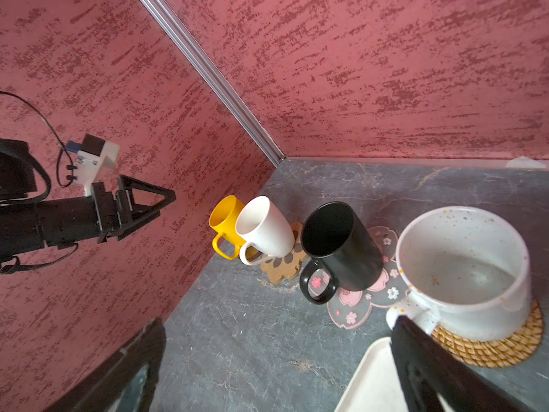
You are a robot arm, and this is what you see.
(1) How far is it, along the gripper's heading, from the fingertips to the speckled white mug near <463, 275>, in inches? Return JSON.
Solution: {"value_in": 5.1}
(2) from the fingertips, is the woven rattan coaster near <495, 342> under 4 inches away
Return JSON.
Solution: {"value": false}
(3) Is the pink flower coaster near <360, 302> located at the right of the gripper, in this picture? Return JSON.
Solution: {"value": true}
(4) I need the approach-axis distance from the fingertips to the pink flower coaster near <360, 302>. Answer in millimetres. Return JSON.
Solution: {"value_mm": 162}
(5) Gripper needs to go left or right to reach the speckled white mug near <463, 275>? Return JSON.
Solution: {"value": "right"}
